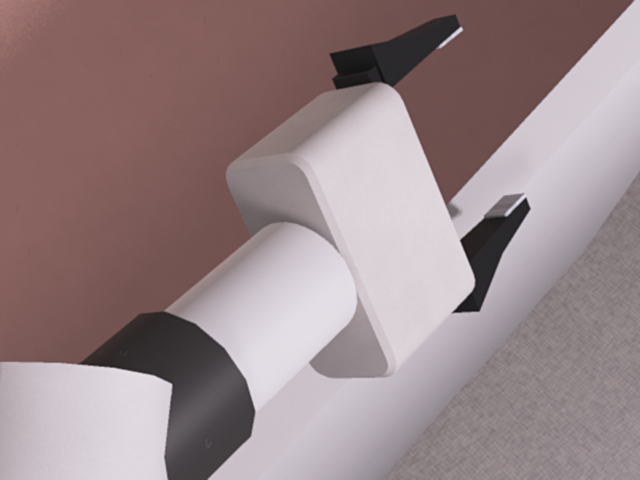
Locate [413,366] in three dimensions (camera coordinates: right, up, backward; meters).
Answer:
(0.057, -0.077, -0.914)

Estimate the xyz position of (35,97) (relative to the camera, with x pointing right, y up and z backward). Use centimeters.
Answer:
(-19.3, 9.6, -102.0)

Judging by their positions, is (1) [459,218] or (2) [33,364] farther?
(1) [459,218]

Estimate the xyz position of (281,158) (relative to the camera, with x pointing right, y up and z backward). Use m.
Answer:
(-0.014, 0.029, -0.530)

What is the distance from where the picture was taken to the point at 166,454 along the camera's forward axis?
457 mm

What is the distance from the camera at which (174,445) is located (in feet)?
1.51

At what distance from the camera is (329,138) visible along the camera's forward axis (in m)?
0.54

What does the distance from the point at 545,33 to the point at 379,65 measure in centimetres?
48.0

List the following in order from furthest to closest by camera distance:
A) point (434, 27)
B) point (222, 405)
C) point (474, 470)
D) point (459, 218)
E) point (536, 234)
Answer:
point (474, 470) → point (536, 234) → point (459, 218) → point (434, 27) → point (222, 405)

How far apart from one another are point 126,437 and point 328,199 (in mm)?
131

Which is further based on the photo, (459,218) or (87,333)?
(87,333)

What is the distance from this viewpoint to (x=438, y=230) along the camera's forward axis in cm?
57.5

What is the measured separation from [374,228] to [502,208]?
11.2 centimetres

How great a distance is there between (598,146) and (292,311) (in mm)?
397

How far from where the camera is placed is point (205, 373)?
47.5 cm

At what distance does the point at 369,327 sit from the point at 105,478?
5.73 inches

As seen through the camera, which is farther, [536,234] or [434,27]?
[536,234]

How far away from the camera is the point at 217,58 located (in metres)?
1.03

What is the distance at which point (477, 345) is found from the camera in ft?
4.52

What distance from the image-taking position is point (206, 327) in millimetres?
491

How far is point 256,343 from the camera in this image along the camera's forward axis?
49.6 centimetres

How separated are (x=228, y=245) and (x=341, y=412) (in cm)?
27.5

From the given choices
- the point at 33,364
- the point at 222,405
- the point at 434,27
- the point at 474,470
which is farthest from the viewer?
the point at 474,470
